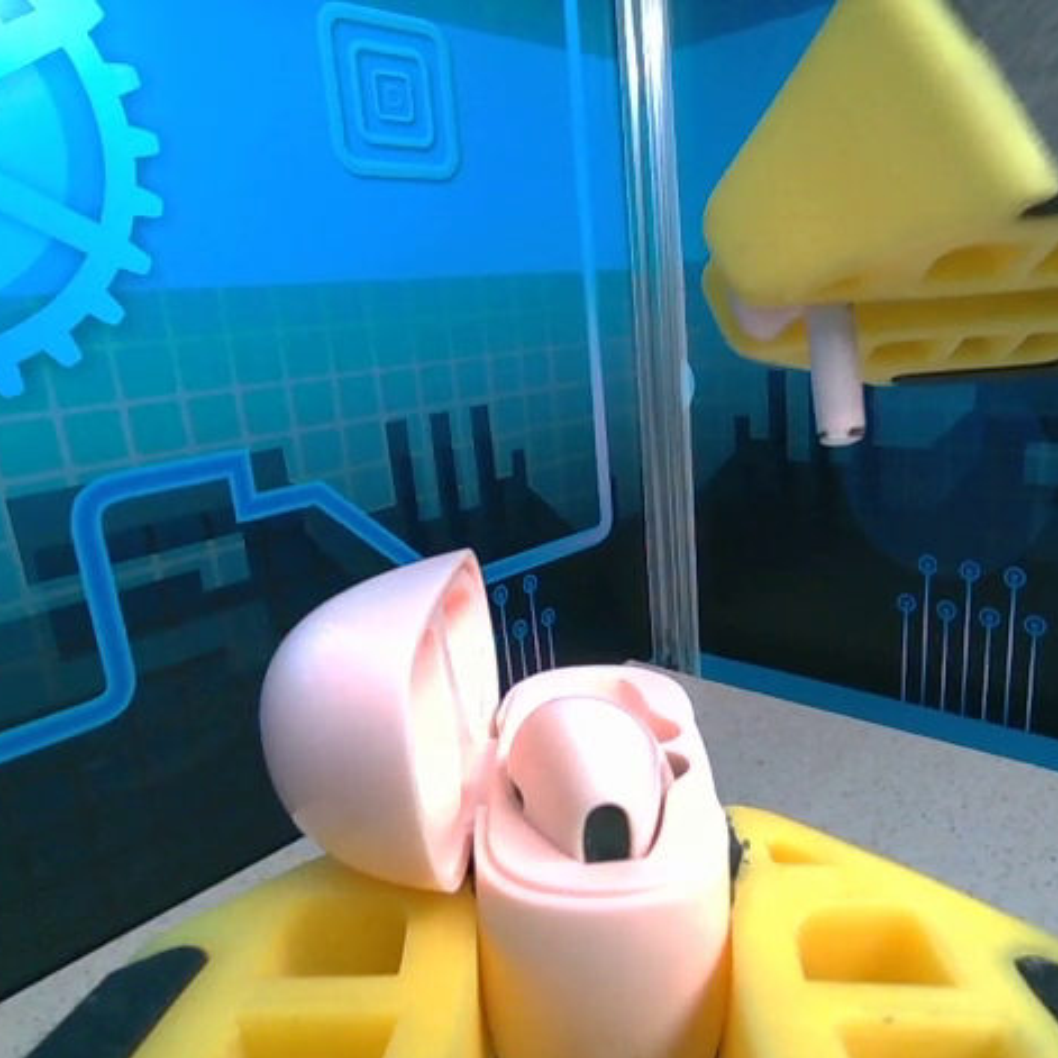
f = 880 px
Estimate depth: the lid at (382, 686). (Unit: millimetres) 64 mm.
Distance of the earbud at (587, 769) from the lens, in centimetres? 6.5 cm.
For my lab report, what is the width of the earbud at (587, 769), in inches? 0.5 in.
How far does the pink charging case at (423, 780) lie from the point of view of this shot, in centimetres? 6.2 cm.
